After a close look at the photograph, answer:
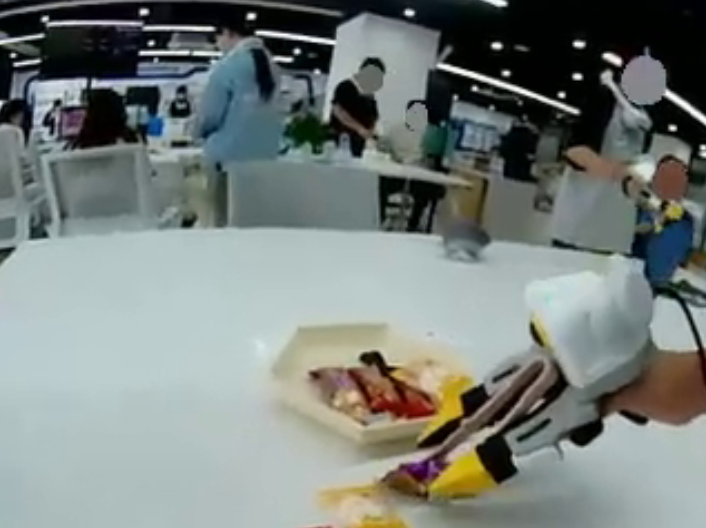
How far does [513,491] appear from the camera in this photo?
34.7 cm

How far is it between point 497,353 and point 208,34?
22.725 ft

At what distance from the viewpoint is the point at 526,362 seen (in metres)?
0.31

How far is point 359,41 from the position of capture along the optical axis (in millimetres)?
5487

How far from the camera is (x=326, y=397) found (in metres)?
0.43

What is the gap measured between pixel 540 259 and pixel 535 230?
4.16m

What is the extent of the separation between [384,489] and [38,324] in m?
0.50

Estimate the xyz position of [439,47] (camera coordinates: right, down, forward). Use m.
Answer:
(1.097, -2.974, 5.863)

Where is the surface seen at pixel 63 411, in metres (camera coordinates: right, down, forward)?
(-0.278, 0.123, 0.372)

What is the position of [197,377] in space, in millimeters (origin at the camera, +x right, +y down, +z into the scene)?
(-163, 112, 461)

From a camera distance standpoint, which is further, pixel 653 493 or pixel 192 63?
pixel 192 63

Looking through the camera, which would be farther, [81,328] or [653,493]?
[81,328]

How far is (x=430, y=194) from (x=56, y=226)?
3.31 m

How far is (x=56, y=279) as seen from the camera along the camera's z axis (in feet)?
2.25

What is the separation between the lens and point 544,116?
5.76 metres

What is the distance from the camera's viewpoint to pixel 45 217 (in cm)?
169.7

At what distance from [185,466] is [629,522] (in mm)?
381

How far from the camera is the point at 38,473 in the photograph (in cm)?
29.0

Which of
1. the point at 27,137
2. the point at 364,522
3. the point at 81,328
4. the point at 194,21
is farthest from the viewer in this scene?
the point at 194,21

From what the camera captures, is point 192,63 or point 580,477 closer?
point 580,477

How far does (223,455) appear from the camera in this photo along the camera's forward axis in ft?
1.16

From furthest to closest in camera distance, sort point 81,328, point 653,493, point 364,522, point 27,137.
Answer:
point 27,137 > point 81,328 > point 653,493 > point 364,522

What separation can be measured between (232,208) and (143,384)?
754mm
